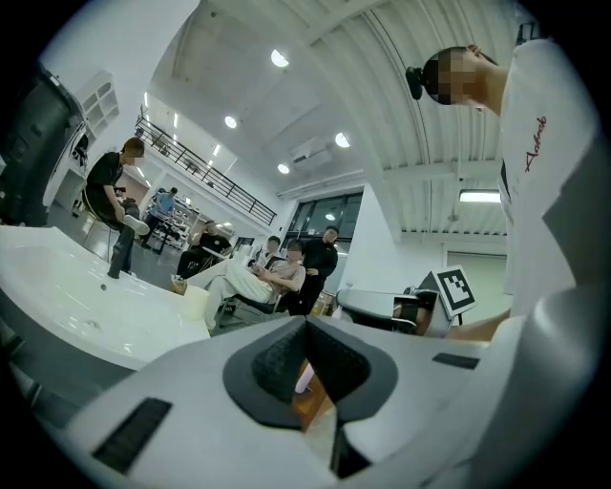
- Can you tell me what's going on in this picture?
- A fisheye view from a gripper shows a bright, high-ceilinged indoor space with a white basin on the left, several people sitting and standing in the background, and a person in a white shirt close by on the right.
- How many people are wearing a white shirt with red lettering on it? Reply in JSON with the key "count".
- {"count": 1}
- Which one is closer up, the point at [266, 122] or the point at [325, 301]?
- the point at [325, 301]
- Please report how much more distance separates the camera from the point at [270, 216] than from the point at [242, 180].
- 0.94m
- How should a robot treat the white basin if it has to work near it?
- Move slowly around its rim and avoid knocking or scraping the glossy surface.
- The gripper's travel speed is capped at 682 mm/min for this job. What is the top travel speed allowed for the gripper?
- The gripper may travel at up to 682 mm/min.
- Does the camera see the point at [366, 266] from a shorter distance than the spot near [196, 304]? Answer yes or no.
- no
